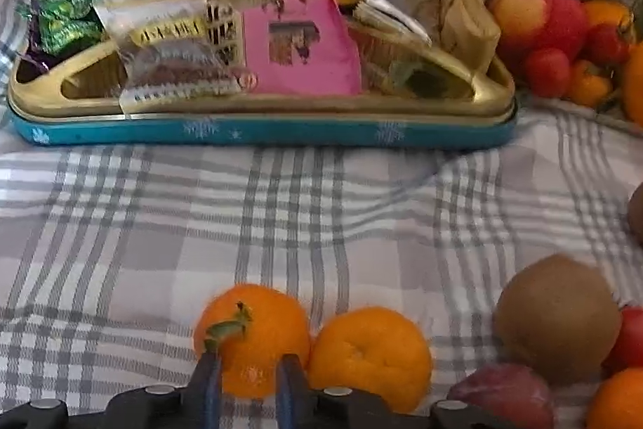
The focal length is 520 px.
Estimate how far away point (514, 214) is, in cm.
25.7
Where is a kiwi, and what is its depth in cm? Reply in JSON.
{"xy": [556, 320], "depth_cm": 17.9}
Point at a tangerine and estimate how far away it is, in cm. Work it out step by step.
Location: (373, 349)
Edges: (316, 338), (432, 371)
Apparent size = sqrt((432 - 316)**2 + (371 - 338)**2) = 121 px
Actual size ~ 4.4 cm
Depth = focal length * actual size / apparent size = 520 * 4.4 / 121 = 18.9 cm
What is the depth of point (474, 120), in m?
0.267
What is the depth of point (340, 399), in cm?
10.4
